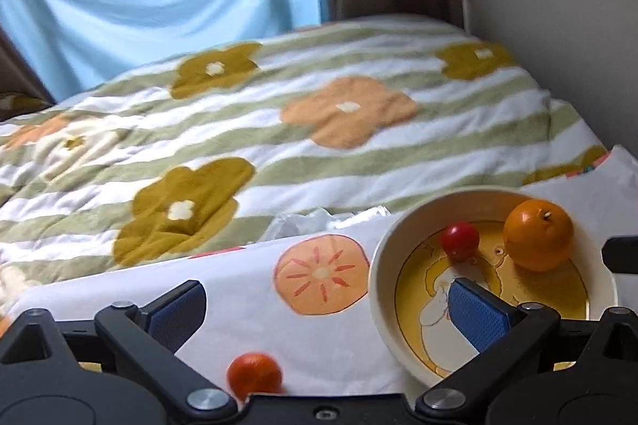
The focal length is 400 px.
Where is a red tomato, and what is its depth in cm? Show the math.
Pixel: (460, 239)
Edge pixels: (445, 252), (476, 229)
Size in the image = sqrt((476 - 445)^2 + (252 - 229)^2) = 39 px
True size ≈ 3.2 cm
Depth = focal length * true size / size in the image = 400 * 3.2 / 39 = 32.8 cm
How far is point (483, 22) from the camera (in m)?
1.251
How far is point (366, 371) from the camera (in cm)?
26.7
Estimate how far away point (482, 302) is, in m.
0.113
